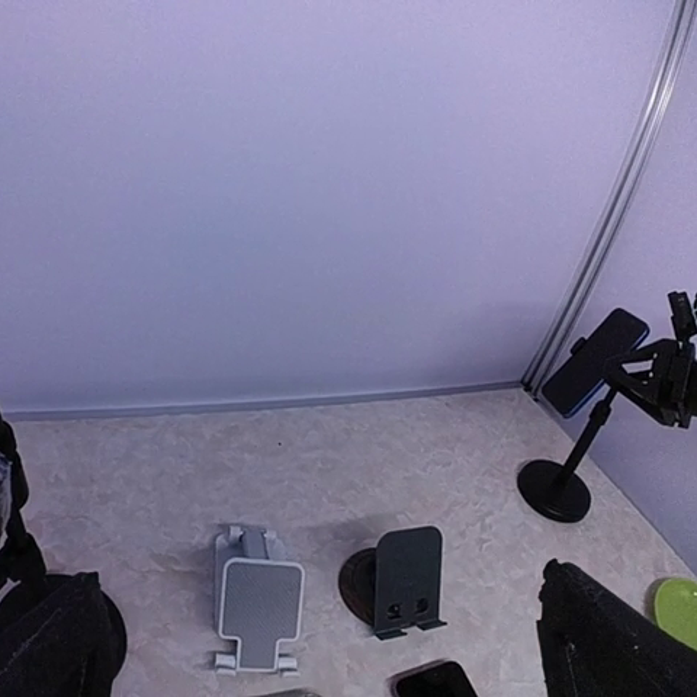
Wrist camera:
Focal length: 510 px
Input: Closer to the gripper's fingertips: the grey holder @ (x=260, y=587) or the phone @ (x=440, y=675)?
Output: grey holder
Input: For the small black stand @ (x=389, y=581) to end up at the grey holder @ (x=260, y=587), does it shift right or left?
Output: left
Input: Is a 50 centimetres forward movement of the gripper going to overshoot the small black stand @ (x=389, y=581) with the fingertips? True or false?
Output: true
